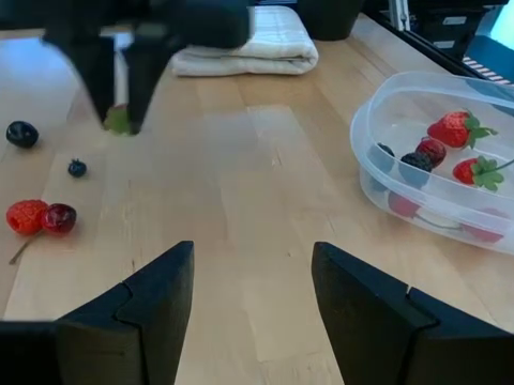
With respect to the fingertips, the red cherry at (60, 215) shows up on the left side of the frame.
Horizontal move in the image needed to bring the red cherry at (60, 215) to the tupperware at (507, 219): right.
